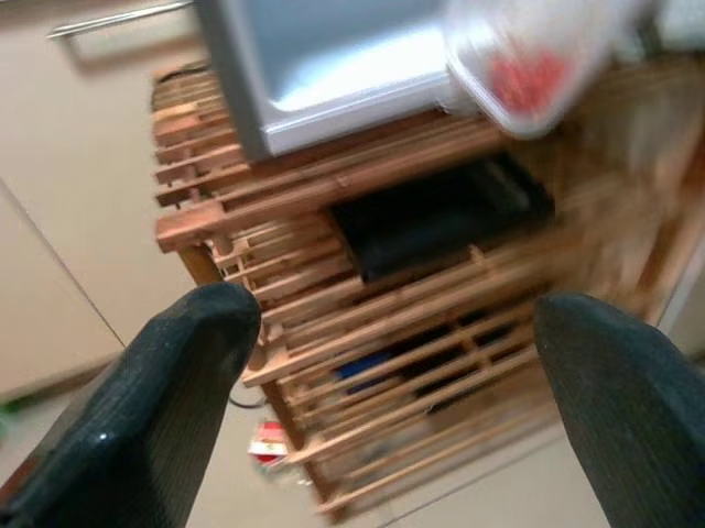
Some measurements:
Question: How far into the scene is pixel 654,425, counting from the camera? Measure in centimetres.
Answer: approx. 6.2 centimetres

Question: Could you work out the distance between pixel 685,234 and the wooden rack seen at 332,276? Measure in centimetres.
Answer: approx. 47.2 centimetres

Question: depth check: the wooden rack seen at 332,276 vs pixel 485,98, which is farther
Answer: the wooden rack seen at 332,276

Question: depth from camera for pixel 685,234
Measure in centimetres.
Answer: approx. 58.6 centimetres

